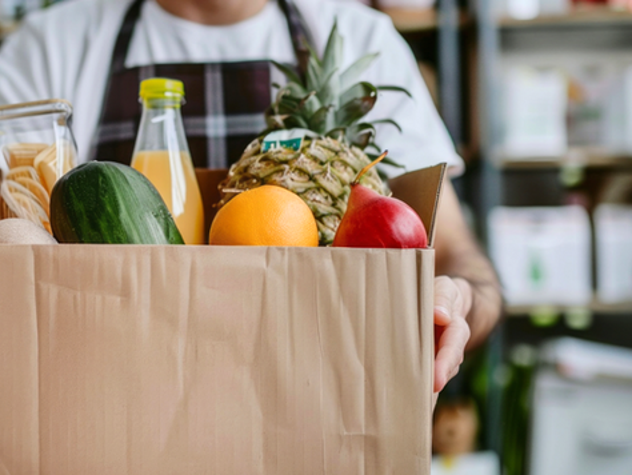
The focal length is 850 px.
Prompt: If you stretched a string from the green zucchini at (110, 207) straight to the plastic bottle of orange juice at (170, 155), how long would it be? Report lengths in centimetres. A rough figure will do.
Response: 16

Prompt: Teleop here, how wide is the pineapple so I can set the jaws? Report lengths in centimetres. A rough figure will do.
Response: 11

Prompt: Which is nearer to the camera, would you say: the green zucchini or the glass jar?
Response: green zucchini

